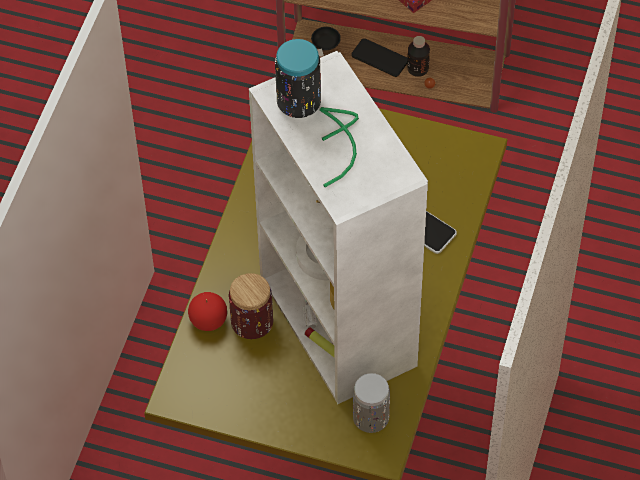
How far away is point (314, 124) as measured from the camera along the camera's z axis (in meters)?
3.778

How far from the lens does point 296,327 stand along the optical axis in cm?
427.6

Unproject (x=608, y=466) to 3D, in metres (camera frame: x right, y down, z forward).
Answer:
(0.683, 0.536, 5.152)

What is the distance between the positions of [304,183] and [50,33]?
2.086 meters

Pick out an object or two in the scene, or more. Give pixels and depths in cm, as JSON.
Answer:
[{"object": "jar", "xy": [251, 306], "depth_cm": 417.2}]

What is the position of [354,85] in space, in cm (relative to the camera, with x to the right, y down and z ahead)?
(6.1, -27.1, 382.3)

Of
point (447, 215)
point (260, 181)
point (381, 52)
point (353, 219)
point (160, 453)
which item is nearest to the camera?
point (353, 219)

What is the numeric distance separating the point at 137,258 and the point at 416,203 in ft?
5.382

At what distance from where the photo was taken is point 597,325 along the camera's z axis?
5362 millimetres

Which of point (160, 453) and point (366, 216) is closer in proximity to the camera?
point (366, 216)

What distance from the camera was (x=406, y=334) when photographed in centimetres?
410.8

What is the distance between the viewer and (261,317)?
13.810 feet

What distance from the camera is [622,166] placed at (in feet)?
18.434

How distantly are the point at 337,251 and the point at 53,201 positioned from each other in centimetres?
94.1

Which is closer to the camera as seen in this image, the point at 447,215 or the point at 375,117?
the point at 375,117

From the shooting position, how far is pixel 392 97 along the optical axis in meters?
5.746

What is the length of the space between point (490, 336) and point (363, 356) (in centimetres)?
130.1

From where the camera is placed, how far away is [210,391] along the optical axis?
4.212 metres
